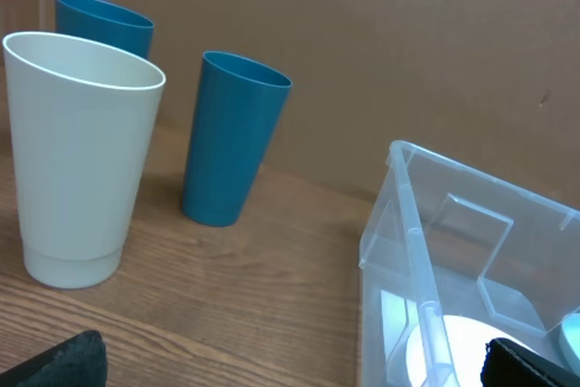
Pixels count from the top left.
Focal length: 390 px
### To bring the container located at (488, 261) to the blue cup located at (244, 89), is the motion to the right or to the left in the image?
left

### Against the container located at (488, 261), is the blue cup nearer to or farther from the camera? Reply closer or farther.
closer

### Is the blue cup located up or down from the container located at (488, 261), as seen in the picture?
up

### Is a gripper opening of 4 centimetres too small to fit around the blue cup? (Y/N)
Y

